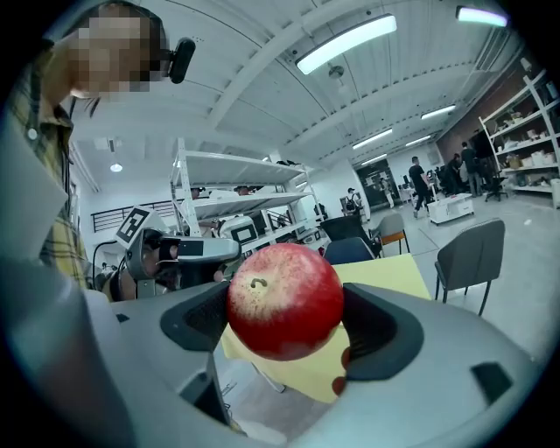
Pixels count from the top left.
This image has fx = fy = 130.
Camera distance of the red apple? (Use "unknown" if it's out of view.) 0.06 m
